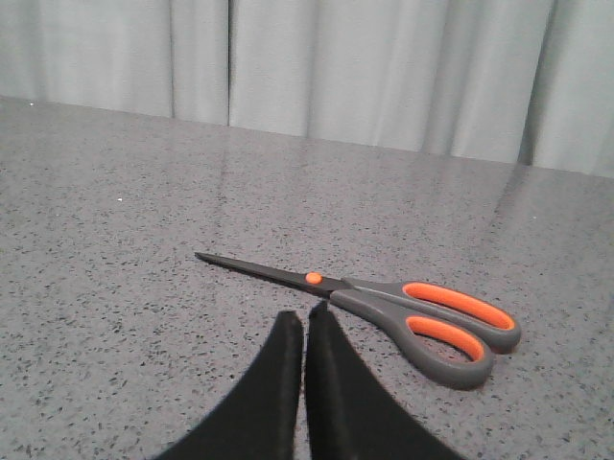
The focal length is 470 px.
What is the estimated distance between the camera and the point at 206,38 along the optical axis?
1.912ft

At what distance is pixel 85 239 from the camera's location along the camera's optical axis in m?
0.321

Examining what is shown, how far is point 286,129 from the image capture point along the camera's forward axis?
24.97 inches

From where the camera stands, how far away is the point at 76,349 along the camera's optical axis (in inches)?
8.89

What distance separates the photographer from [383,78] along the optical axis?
60.5 centimetres

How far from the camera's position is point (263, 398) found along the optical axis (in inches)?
2.99

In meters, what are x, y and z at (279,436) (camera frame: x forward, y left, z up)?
(0.066, 0.004, -0.031)

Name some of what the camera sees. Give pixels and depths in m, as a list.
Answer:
- scissors (384, 299): 0.289 m

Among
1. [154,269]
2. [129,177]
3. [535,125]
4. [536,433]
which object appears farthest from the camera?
[535,125]

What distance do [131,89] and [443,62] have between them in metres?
0.405

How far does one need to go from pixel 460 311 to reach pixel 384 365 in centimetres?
7.4

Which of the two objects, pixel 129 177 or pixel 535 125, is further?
pixel 535 125

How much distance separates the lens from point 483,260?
36.9 centimetres

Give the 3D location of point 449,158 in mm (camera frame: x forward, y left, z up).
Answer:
(635, -190, 70)

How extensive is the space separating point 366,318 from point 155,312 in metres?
0.119

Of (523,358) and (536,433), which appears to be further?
(523,358)

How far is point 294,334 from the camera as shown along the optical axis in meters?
0.098

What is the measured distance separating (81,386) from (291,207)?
0.786 feet
